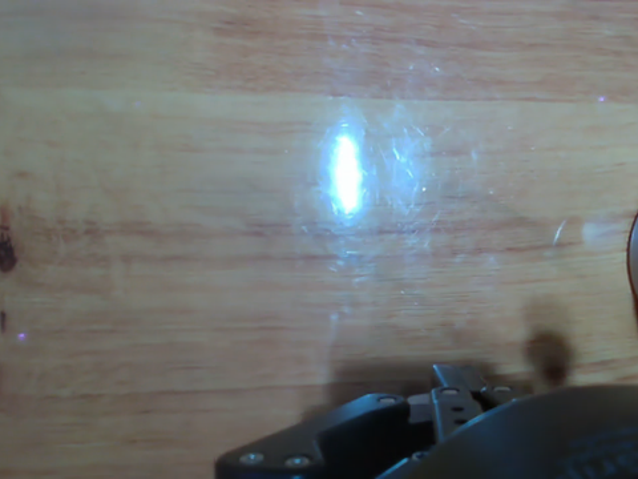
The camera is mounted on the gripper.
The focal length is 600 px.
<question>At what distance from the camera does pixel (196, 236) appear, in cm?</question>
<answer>38.1cm.</answer>
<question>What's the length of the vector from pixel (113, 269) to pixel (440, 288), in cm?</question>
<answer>20.4cm.</answer>
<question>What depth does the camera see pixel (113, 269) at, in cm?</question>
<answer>38.4cm.</answer>
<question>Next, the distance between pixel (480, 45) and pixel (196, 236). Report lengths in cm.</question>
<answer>21.4cm.</answer>
